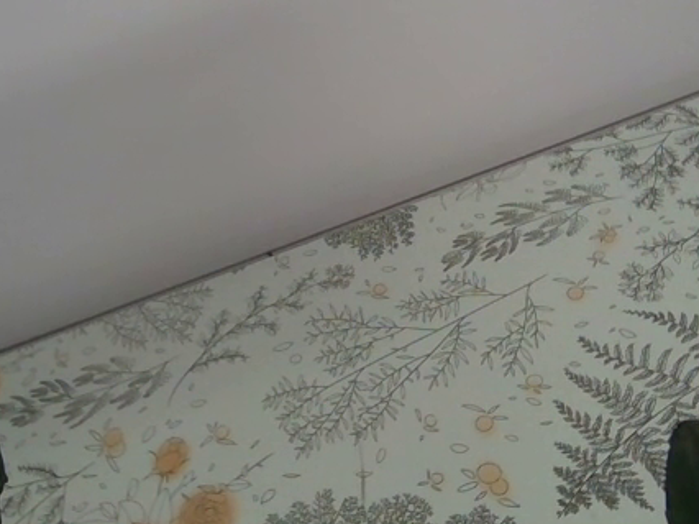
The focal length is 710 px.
Prompt: Left or right: which way must the jaws travel to line up with the floral cloth at (363,421)?
Response: right

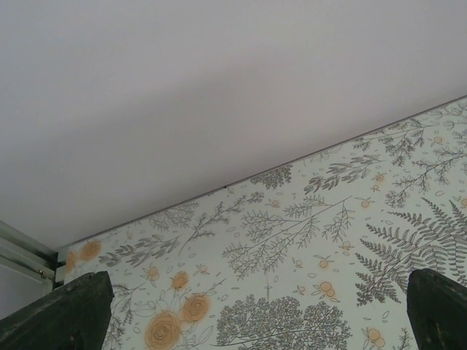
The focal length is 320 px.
Prompt: Left or right: which way must the jaws travel to line up with the floral cloth at (268,266)?
Response: right

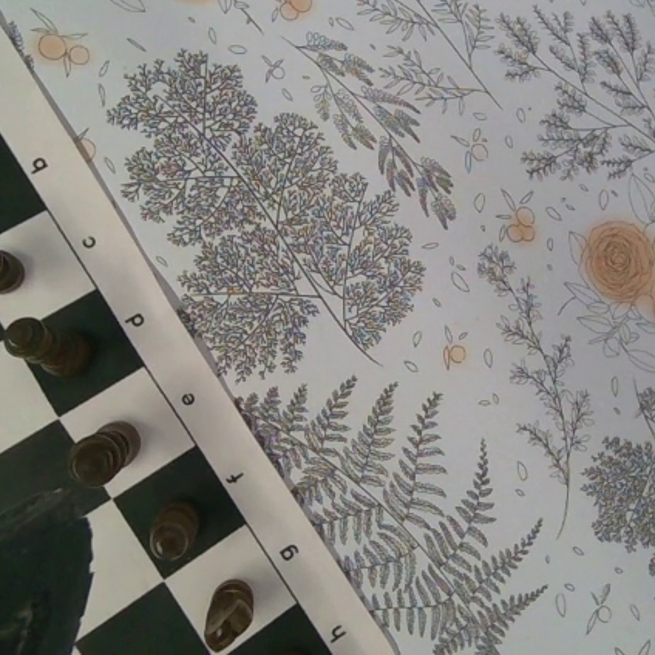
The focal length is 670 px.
Prompt: Left or right: which way must the jaws travel to line up with the dark brown pawn at (104,450)?
Response: left

